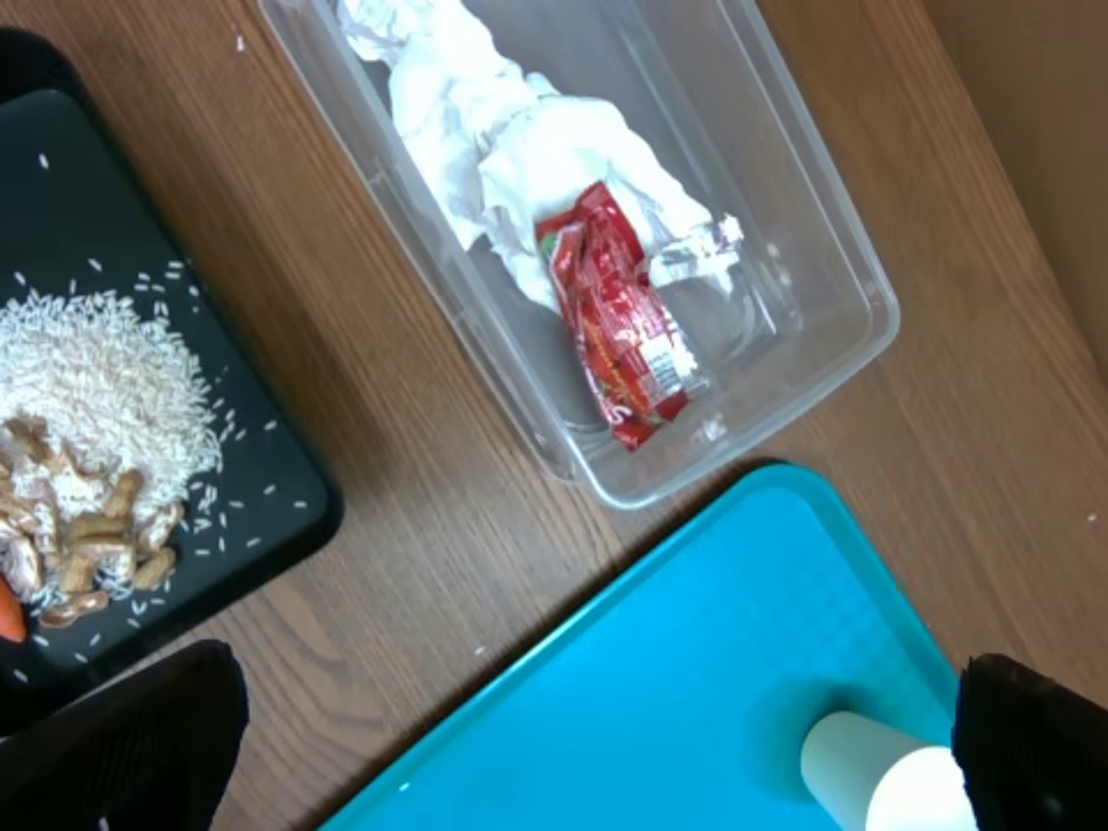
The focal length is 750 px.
Prompt: Set the gripper width for the red wrapper: how wide is it? A rough figure will do. Tell me briefly.
Response: 5 cm or so.

Prompt: Looking at this picture, how long is the red wrapper? A rough figure will do. Tell me briefly.
Response: My estimate is 12 cm.

Prompt: How far is the red wrapper from me, looking through this camera? A rough figure will do. Tell me briefly.
Response: Estimated at 40 cm.

